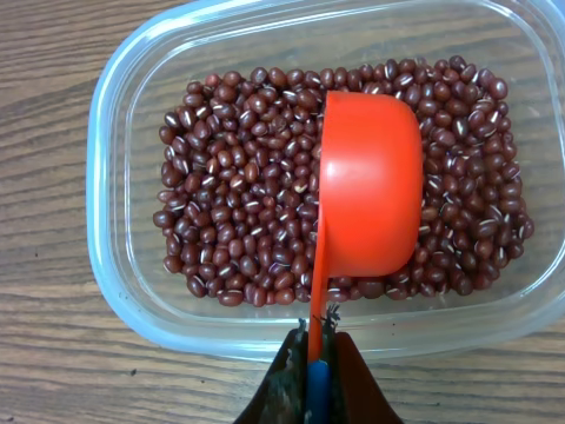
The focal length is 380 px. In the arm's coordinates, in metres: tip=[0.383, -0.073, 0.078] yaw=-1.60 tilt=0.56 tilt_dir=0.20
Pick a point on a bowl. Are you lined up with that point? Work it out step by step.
Bowl: pixel (522, 39)
Going straight down, the gripper lands at: (356, 306)
Offset right in the picture ≈ 0.079 m
Offset up in the picture ≈ 0.123 m
Picture right, in the arm's axes = (cos(yaw), sin(yaw)) = (cos(-1.60), sin(-1.60)) = (-0.029, -1.000)
Picture up, in the arm's axes = (-sin(yaw), cos(yaw)) = (1.000, -0.029)
Move = offset right · picture right + offset up · picture up = 0.079 · (-0.029, -1.000) + 0.123 · (1.000, -0.029) = (0.121, -0.083) m
New position = tip + move = (0.383, -0.073) + (0.121, -0.083) = (0.504, -0.156) m
Distance to move = √(0.121² + (-0.083)²) = 0.147 m
Lined up (within 0.02 m)? 0.147 ≥ 0.02, so no
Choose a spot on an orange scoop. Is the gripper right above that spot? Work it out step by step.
Orange scoop: pixel (370, 176)
Going straight down, the gripper lands at: (356, 306)
Offset right in the picture ≈ 0.011 m
Offset up in the picture ≈ 0.044 m
Picture right, in the arm's axes = (cos(yaw), sin(yaw)) = (cos(-1.60), sin(-1.60)) = (-0.029, -1.000)
Picture up, in the arm's axes = (-sin(yaw), cos(yaw)) = (1.000, -0.029)
Move = offset right · picture right + offset up · picture up = 0.011 · (-0.029, -1.000) + 0.044 · (1.000, -0.029) = (0.044, -0.012) m
New position = tip + move = (0.383, -0.073) + (0.044, -0.012) = (0.427, -0.085) m
Distance to move = √(0.044² + (-0.012)²) = 0.046 m
Lined up (within 0.02 m)? 0.046 ≥ 0.02, so no
